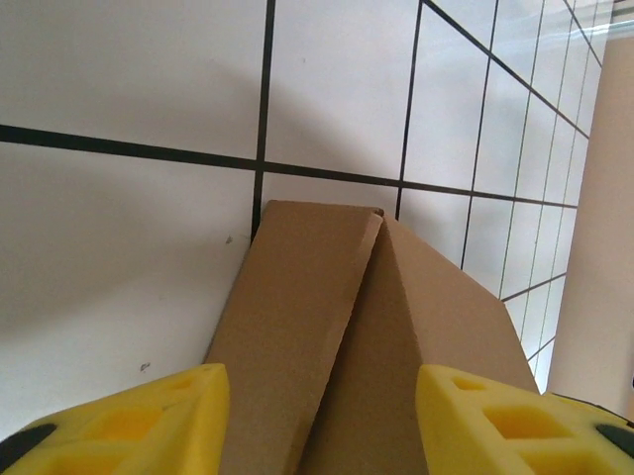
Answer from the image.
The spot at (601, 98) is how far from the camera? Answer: It's roughly 58.0 centimetres from the lens.
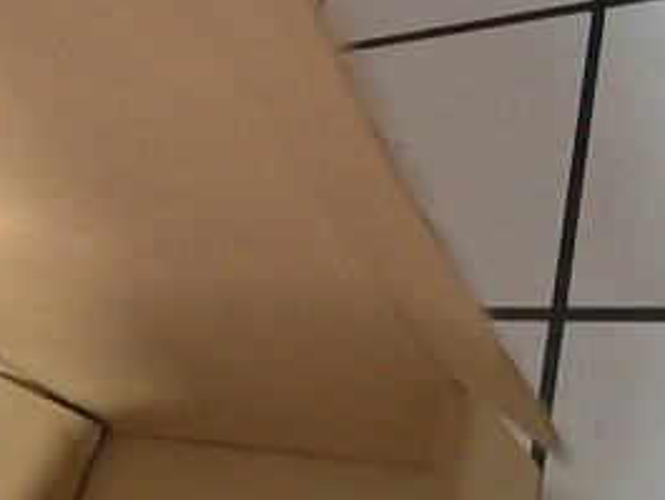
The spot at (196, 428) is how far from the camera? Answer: It's roughly 28.3 centimetres from the lens.
